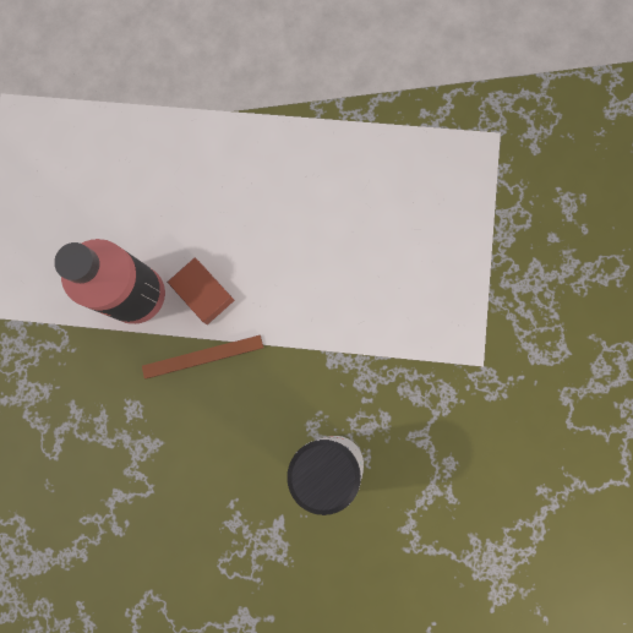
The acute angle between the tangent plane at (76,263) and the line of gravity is 90°.
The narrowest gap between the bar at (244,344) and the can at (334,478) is 10 centimetres.
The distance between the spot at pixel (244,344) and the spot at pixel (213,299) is 5 centimetres.
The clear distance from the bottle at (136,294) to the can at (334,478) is 20 centimetres.
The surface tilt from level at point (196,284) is 0°.
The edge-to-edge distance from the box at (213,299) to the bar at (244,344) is 2 centimetres.
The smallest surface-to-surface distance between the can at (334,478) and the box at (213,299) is 15 centimetres.
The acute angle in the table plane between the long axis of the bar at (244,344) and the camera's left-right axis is 14°.
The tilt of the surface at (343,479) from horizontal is 0°.
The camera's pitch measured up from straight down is 11°.
